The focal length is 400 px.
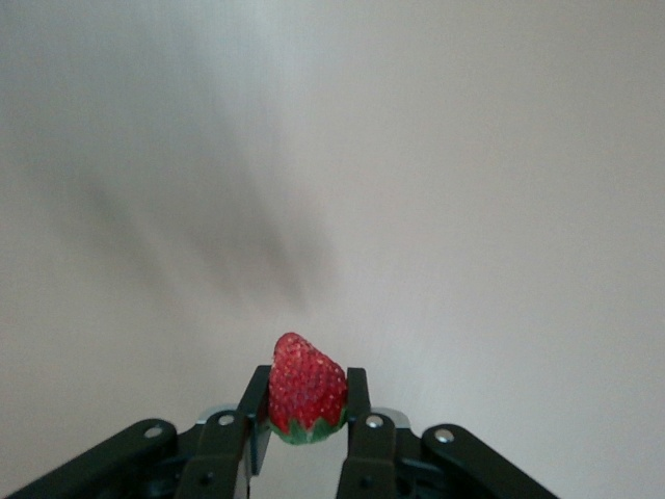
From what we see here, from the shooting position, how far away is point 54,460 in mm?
226

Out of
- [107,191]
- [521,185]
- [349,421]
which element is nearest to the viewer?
[349,421]

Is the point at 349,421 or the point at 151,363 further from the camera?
the point at 151,363

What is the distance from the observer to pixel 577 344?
0.253 m

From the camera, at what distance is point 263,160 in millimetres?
223

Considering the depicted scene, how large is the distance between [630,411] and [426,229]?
18.4 cm

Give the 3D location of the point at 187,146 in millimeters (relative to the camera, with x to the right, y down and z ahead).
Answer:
(-81, -59, 218)

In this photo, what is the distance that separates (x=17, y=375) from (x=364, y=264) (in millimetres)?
202

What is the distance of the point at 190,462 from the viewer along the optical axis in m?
0.092

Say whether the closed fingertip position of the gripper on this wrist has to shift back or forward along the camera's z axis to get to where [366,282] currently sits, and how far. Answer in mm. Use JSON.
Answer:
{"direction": "forward", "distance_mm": 71}

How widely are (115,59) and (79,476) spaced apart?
0.202 meters

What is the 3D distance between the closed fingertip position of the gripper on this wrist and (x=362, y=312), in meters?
0.082

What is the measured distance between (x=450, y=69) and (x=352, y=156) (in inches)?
2.98

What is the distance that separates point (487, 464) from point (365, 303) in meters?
0.141

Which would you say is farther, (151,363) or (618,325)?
(618,325)

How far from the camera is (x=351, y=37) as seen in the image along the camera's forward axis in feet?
0.729

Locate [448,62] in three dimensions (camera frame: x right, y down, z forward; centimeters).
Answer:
(6.4, -10.9, 22.9)

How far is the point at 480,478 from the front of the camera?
0.093m

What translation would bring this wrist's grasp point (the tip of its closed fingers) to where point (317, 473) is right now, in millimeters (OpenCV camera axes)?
(-1, 71, 79)

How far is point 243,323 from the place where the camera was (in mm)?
230

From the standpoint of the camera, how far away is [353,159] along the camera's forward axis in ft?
0.748

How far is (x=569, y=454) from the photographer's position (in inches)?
10.22

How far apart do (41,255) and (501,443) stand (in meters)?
0.293

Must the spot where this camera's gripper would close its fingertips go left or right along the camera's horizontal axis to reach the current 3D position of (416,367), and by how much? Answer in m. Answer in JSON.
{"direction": "right", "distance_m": 0.059}

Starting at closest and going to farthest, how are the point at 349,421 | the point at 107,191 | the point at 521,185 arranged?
the point at 349,421 → the point at 107,191 → the point at 521,185

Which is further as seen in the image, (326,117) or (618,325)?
(618,325)

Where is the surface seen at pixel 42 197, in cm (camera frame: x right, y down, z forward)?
(-15.7, -3.0, 21.3)
